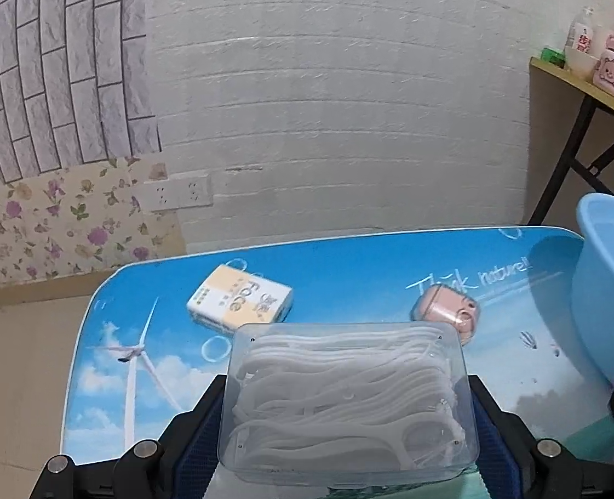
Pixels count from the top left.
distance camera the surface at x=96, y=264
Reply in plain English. It's 0.901 m away.
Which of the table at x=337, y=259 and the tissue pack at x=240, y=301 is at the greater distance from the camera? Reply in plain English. the table
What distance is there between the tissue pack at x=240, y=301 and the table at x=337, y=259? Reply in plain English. Estimated: 0.103 m.
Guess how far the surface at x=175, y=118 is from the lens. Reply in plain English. The depth is 0.678 m.
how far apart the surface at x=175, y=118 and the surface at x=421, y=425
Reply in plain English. The distance is about 0.763 m.
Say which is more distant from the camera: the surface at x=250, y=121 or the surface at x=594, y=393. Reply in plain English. The surface at x=250, y=121 sits farther back.
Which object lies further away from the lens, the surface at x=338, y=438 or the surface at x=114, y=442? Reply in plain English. The surface at x=114, y=442.
